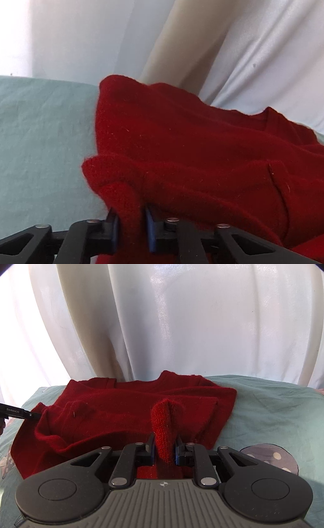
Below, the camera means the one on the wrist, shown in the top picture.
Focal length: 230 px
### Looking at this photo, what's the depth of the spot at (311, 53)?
~35.7 centimetres

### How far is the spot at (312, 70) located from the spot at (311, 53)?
~4.5 centimetres

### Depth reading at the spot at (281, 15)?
~29.6 centimetres

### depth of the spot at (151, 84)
~32.1 centimetres

